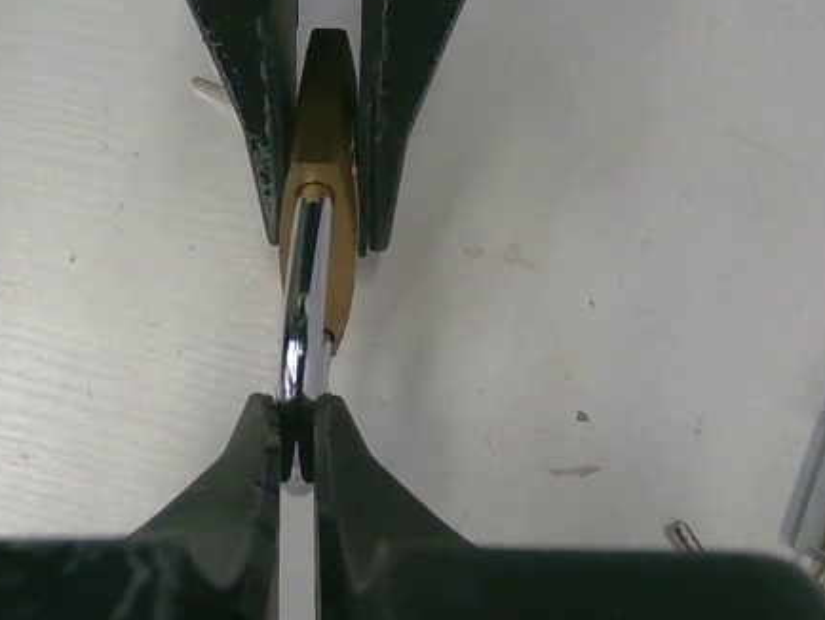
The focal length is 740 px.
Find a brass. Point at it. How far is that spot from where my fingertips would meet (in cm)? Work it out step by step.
Where the fingertips would meet: at (301, 412), depth ≈ 14.9 cm
Brass: at (320, 162), depth ≈ 15.9 cm
Forward = object depth − fingertip depth = 15.9 − 14.9 = 1.0 cm
Right of the fingertips ≈ 0.4 cm
Down from the fingertips ≈ -5.2 cm
Straight-line distance = √(forward² + right² + down²) = √(1.0² + 0.4² + (-5.2)²) = 5.3 cm
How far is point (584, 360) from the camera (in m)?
0.227
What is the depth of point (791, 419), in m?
0.227
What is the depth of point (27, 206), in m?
0.227
